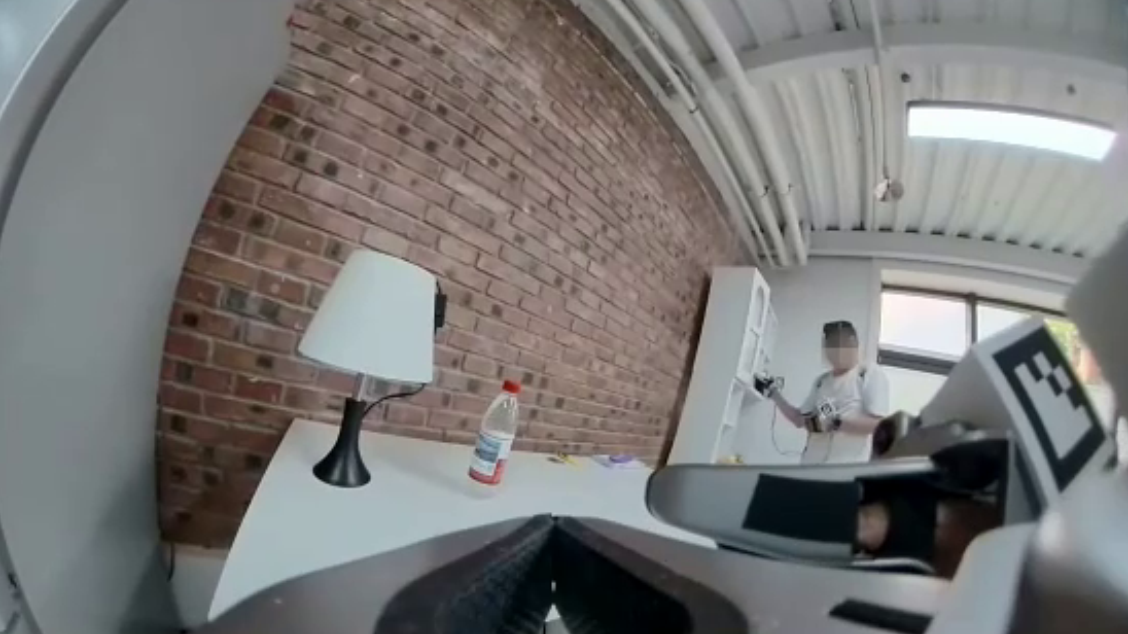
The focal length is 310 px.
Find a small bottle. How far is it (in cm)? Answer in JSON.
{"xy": [492, 449], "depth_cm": 54.2}
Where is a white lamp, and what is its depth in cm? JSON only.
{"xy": [373, 326], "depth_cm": 38.7}
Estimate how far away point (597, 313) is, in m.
1.231
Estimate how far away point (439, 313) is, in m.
0.529
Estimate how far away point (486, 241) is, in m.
0.876
